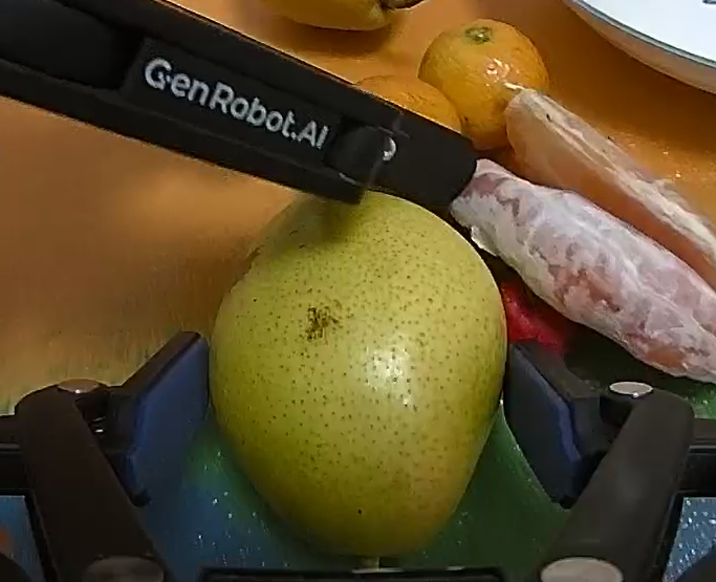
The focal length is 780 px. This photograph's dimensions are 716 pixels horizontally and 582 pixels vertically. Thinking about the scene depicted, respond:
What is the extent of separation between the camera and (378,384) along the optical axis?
0.119m

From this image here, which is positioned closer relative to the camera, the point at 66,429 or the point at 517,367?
the point at 66,429

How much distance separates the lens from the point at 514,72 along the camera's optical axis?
0.704 feet

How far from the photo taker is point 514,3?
0.281 meters

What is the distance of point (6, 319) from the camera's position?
0.228m

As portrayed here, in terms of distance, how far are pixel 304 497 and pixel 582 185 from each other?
0.109 m

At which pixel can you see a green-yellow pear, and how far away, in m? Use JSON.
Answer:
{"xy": [359, 374], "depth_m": 0.119}

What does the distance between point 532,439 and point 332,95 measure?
0.063 m

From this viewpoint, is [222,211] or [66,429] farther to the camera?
[222,211]

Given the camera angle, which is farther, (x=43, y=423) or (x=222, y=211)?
(x=222, y=211)

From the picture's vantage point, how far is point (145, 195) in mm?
250

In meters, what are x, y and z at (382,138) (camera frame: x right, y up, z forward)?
(0.004, 0.026, 0.133)

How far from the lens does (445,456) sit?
0.400 ft

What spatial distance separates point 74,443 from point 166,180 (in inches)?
7.13

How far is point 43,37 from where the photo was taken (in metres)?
0.092

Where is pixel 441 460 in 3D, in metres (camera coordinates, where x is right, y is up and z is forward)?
(0.013, -0.027, 0.121)

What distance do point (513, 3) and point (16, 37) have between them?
23.1 centimetres

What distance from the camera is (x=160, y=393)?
11.5cm
